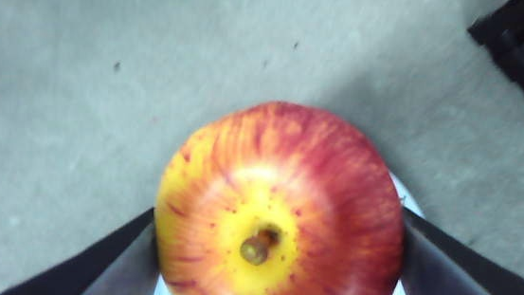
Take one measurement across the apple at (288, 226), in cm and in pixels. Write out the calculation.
Real size ≈ 6.4 cm
Edge pixels: (157, 234), (402, 220)
Size in pixels = √((402 - 157)² + (234 - 220)²) = 245 px
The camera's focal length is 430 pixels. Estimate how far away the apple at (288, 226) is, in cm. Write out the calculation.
Depth = focal length · real size / size in pixels = 430 · 6.4 / 245 = 11.2 cm
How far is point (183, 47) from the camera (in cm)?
29.1
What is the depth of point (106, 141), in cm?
28.4
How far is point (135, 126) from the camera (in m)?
0.29
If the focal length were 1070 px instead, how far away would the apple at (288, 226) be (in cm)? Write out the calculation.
Depth = focal length · real size / size in pixels = 1070 · 6.4 / 245 = 28.0 cm
